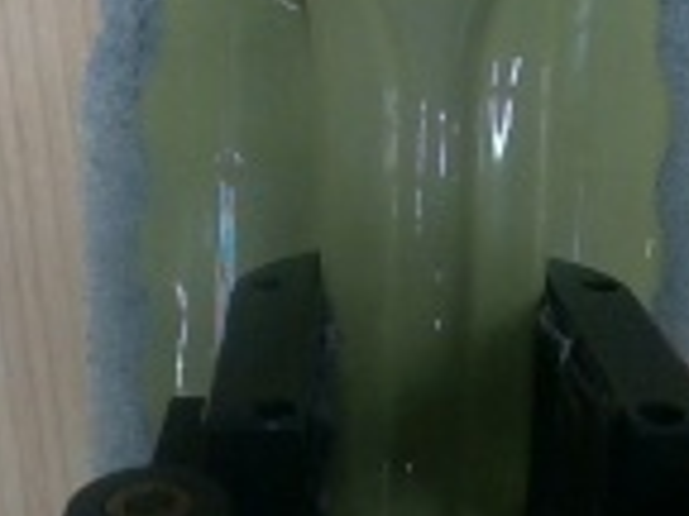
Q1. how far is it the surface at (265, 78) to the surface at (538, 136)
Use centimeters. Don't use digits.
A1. Three centimetres

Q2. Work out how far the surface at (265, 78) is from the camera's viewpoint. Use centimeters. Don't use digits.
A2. Ten centimetres

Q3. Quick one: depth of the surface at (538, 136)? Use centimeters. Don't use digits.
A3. Ten centimetres

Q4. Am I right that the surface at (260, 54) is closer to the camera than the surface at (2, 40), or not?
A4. Yes

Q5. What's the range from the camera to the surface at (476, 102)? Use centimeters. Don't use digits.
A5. Nine centimetres

